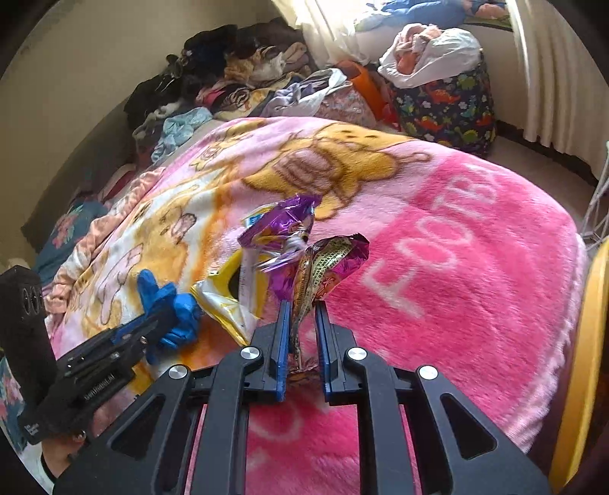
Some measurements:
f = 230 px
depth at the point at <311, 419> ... 105 mm
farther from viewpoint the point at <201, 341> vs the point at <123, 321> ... the point at <123, 321>
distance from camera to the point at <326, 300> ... 157 mm
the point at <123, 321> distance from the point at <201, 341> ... 168 mm
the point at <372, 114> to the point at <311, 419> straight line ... 1522 mm
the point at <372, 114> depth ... 1226 mm
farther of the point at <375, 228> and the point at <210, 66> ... the point at <210, 66>
